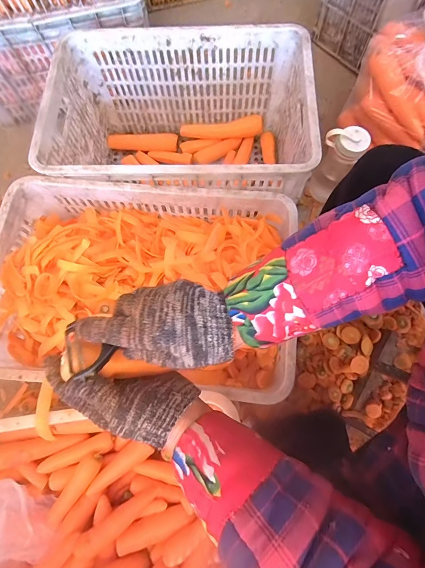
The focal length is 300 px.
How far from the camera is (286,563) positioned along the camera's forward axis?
20.5 centimetres

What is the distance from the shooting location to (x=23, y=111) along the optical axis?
87.7 centimetres

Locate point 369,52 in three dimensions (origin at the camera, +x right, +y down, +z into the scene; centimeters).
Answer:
(32.9, -48.3, 62.7)

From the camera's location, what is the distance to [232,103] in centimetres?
77.2

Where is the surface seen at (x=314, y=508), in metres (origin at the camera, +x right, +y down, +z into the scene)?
(0.077, 0.170, 0.228)

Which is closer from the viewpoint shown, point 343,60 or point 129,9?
point 129,9

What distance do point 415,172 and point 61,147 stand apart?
0.639 metres

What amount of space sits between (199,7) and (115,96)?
1.934 feet

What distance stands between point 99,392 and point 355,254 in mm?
244

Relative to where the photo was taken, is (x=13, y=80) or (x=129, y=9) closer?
(x=129, y=9)

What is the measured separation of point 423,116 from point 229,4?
799 mm

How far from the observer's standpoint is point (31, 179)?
0.545 meters

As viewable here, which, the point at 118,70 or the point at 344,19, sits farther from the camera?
the point at 344,19

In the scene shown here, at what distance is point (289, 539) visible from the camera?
213 millimetres

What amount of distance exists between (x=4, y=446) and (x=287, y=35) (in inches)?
38.39

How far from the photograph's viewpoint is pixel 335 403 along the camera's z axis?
66.5 cm

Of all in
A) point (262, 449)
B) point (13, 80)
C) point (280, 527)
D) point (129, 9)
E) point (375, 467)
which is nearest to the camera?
point (280, 527)

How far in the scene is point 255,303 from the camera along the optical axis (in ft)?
0.858

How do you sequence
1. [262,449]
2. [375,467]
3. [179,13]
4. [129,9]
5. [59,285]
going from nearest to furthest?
1. [262,449]
2. [375,467]
3. [59,285]
4. [129,9]
5. [179,13]

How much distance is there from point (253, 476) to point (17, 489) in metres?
0.574

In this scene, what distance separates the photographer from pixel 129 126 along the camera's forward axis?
2.788ft

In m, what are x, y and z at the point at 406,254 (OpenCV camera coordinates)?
(0.146, -0.022, 0.226)

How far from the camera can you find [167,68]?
27.07 inches
